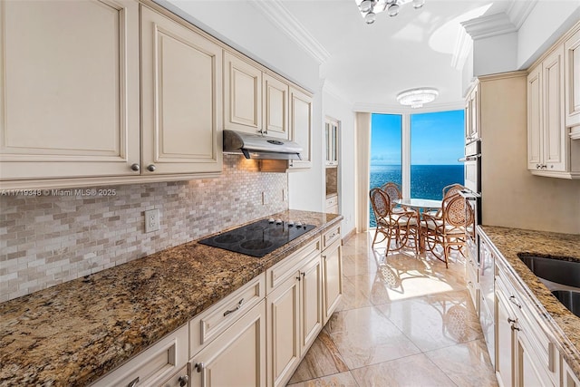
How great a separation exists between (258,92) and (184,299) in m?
1.41

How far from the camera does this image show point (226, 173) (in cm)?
203

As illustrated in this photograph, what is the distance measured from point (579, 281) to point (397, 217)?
3235 millimetres

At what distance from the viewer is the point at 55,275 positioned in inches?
43.6

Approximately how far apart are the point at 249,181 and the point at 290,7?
1.38 meters

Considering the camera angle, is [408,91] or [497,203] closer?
[497,203]

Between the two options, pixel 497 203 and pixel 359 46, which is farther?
pixel 359 46

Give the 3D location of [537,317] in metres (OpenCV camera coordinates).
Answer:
(0.94, 0.47, 1.01)

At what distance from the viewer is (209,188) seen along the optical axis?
6.15 feet

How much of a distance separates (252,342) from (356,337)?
1.27m

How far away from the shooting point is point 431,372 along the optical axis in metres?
1.87

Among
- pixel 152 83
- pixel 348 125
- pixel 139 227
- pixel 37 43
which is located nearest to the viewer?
pixel 37 43

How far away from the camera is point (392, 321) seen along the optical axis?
8.14 ft

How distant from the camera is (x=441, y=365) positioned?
193 cm

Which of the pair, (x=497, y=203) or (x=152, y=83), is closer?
(x=152, y=83)

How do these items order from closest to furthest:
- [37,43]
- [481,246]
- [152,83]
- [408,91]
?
[37,43] < [152,83] < [481,246] < [408,91]

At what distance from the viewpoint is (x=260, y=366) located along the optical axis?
1375 millimetres

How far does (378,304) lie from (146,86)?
2770mm

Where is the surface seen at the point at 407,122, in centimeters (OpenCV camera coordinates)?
(247, -148, 559)

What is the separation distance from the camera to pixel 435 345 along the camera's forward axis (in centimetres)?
214

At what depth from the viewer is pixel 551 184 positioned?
206 cm

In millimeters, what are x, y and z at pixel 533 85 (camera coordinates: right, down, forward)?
(1809, -802, 1979)

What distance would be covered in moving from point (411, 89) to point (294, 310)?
397 centimetres
